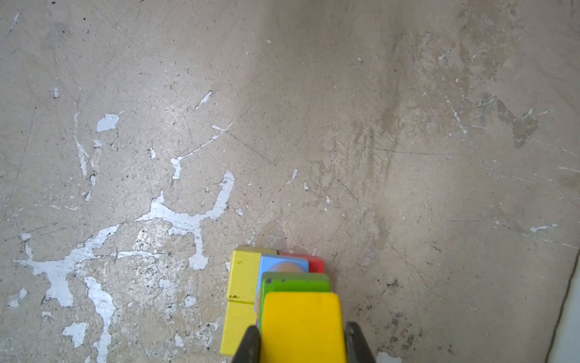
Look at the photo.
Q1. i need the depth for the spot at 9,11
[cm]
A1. 20.4 cm

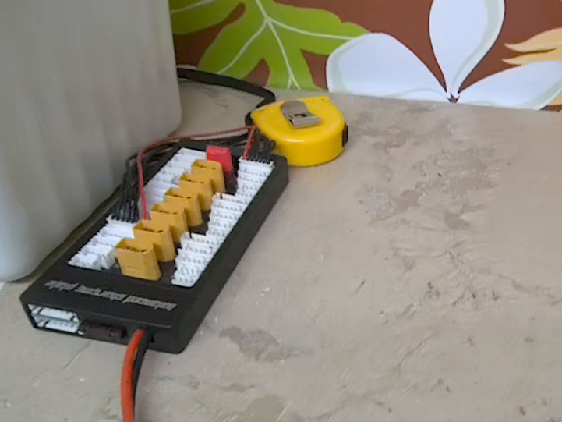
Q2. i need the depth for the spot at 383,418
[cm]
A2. 22.1 cm

